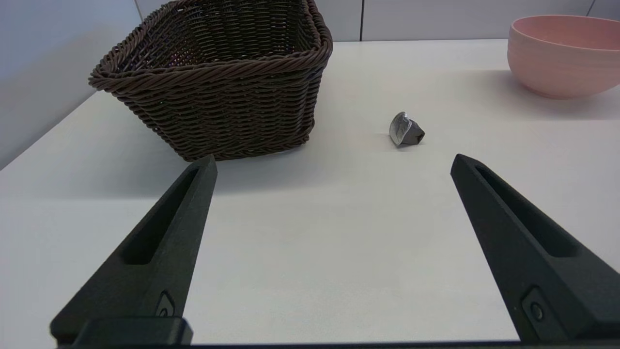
Looking at the image, the pink bowl at pixel (565,54) is positioned relative to the coffee capsule at pixel (406,131) in this vertical direction: up.
If the robot picked up the coffee capsule at pixel (406,131), it would carry it to the pink bowl at pixel (565,54) by moving it to the right in the frame.
If the robot picked up the coffee capsule at pixel (406,131), it would carry it to the dark wicker basket at pixel (217,82) by moving it to the left in the frame.
